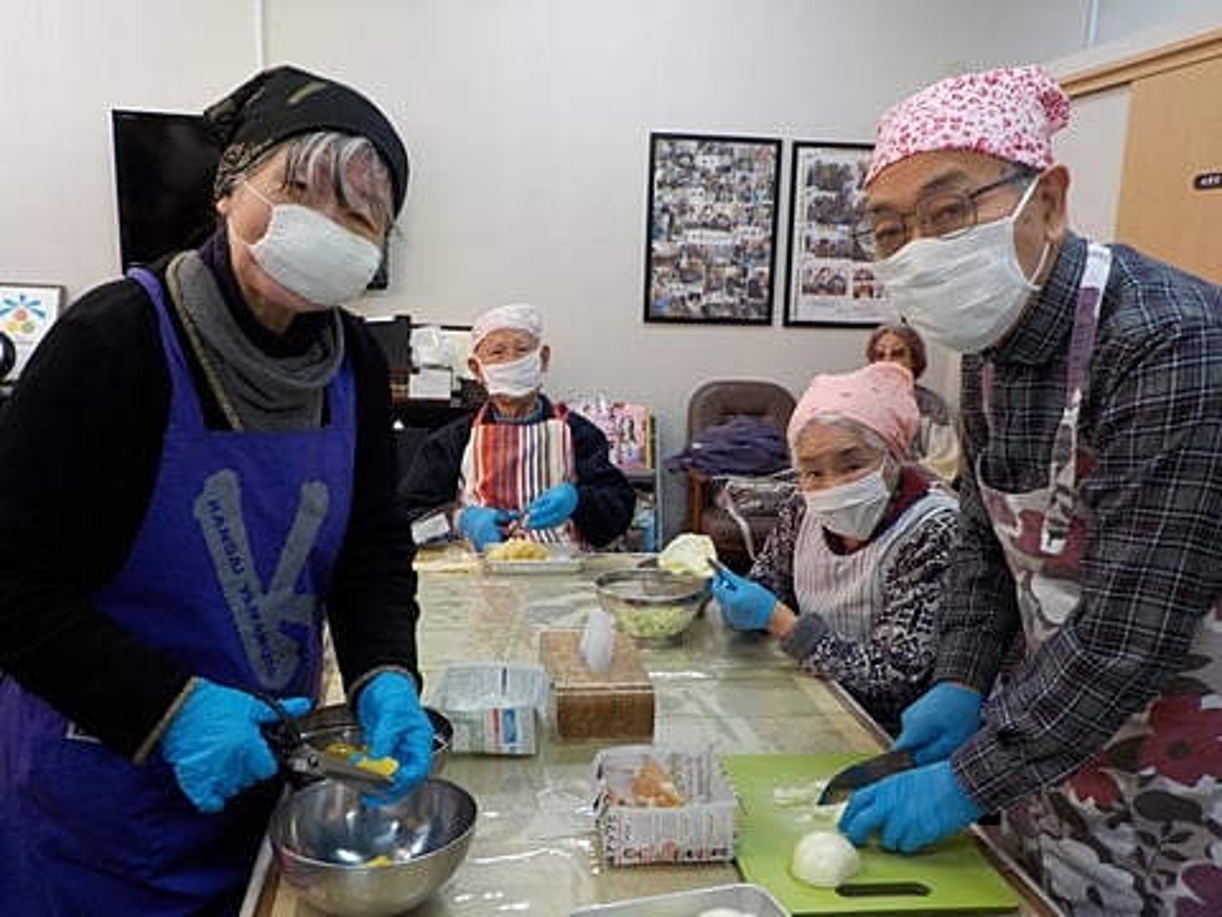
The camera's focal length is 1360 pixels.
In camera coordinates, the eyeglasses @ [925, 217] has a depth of 4.5 feet.
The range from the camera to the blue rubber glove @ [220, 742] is 4.1 feet.
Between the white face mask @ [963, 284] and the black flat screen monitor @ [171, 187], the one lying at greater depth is the black flat screen monitor.
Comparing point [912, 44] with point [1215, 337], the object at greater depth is point [912, 44].
